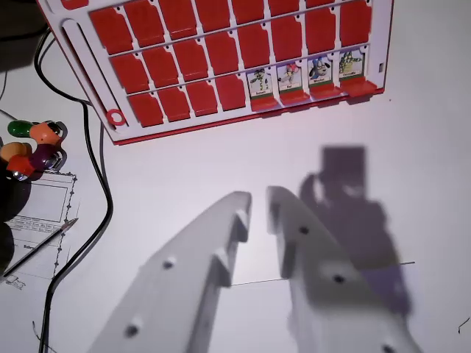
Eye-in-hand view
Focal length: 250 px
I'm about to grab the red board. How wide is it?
27 millimeters
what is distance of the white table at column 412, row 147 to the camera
269 millimeters
